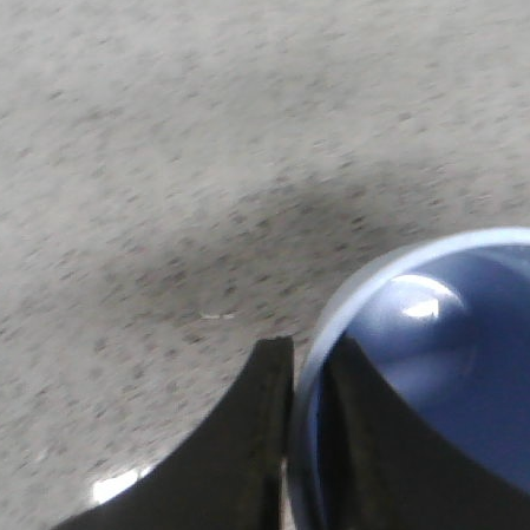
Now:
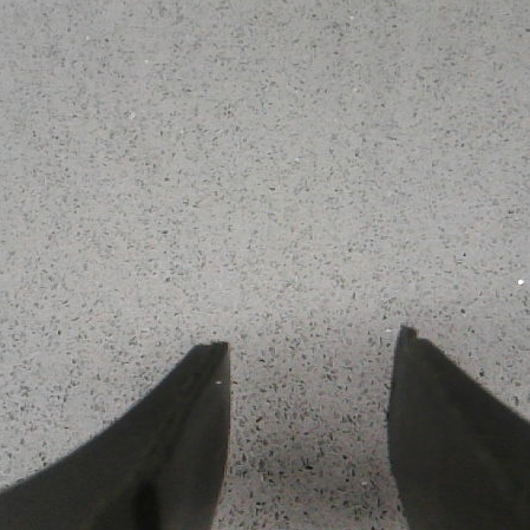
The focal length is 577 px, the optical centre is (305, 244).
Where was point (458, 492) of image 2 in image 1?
on the gripper
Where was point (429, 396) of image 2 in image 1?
on the gripper
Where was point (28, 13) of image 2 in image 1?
out of view
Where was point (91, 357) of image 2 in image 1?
out of view
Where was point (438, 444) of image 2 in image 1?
on the gripper
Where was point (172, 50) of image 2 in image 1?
out of view
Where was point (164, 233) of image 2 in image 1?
out of view
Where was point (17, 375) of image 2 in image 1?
out of view
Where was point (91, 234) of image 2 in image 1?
out of view
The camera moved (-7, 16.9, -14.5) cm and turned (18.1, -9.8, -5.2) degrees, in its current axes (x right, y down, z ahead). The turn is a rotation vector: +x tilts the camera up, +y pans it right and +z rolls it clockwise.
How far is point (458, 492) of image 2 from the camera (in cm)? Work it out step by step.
Match in image 1: it moves with the camera, so can't triangulate
Depth ≈ 8.4 cm
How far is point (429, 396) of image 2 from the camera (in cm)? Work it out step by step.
Match in image 1: it moves with the camera, so can't triangulate
Depth ≈ 9.8 cm
